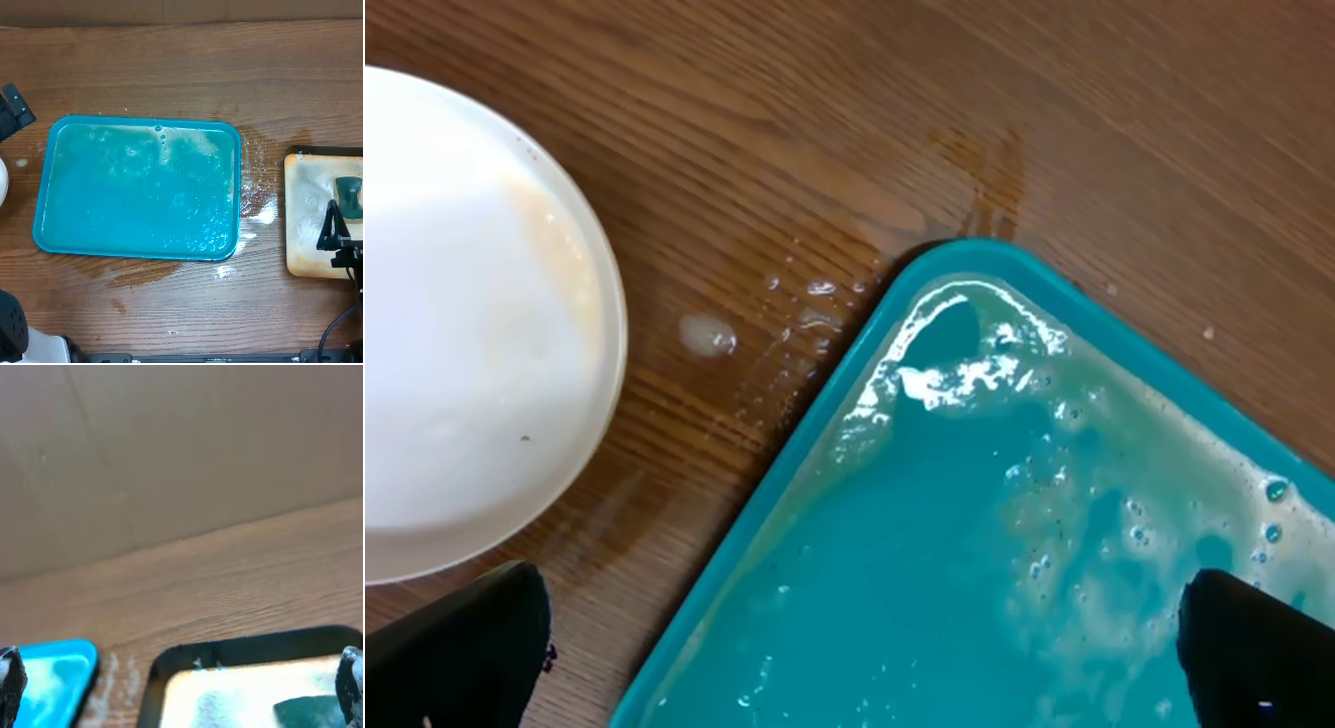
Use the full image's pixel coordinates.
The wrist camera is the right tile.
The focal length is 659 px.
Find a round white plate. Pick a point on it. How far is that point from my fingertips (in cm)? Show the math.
Where the fingertips would meet: at (858, 598), depth ~ 9.5 cm
Round white plate: at (380, 322), depth ~ 25.6 cm
Ahead = object depth - fingertip depth = 25.6 - 9.5 = 16.1 cm
Right of the fingertips ~ -19.0 cm
Down from the fingertips ~ -5.1 cm
Distance = sqrt(ahead**2 + right**2 + down**2) = sqrt(16.1**2 + (-19.0)**2 + (-5.1)**2) = 25.4 cm
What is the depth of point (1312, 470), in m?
0.33
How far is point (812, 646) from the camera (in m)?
0.30
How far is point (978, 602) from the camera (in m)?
0.31
